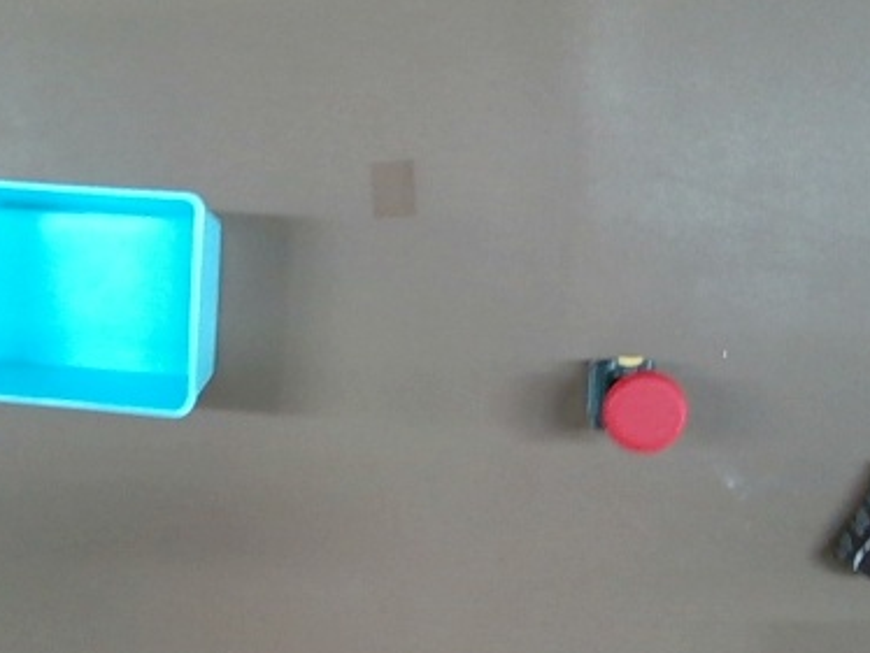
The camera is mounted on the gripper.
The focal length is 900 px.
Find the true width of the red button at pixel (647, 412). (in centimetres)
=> The estimated width of the red button at pixel (647, 412) is 3.8 centimetres.
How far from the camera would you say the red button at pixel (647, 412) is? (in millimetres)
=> Measured from the camera, the red button at pixel (647, 412) is 420 millimetres away.
